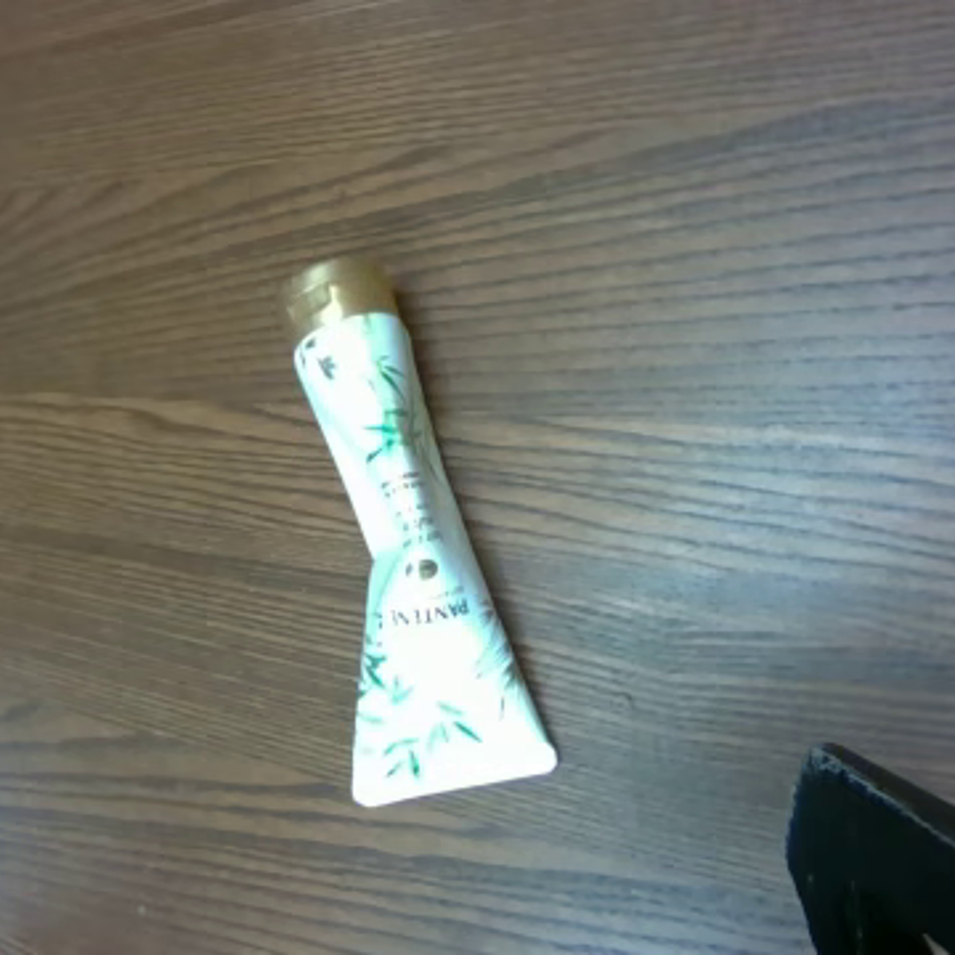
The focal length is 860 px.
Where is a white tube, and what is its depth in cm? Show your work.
Pixel: (449, 733)
Opposite edges: (355, 262), (457, 788)
Size in pixels = √((457 − 355)² + (788 − 262)²) = 536 px
Real size ≈ 20.9 cm
Distance = focal length × real size ÷ size in pixels = 860 × 20.9 ÷ 536 = 33.5 cm
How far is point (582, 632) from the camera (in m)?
0.330
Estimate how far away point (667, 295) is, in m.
0.330
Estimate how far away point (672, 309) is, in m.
0.329
